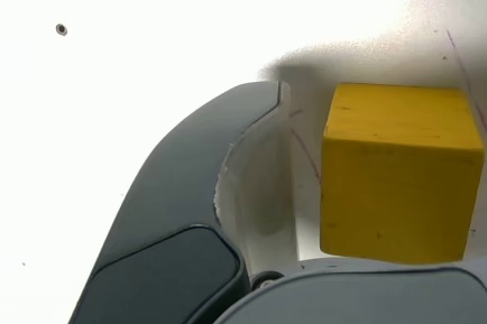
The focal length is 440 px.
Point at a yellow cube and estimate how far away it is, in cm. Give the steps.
Position in the image: (403, 148)
Endpoints: (322, 170), (479, 178)
Size in the image = sqrt((479 - 322)^2 + (178 - 170)^2) = 157 px
Physical size: about 4.0 cm
Distance = focal length * physical size / size in the image = 440 * 4.0 / 157 = 11.2 cm
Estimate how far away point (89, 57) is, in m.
0.164
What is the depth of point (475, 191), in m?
0.110
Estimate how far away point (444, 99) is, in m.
0.133
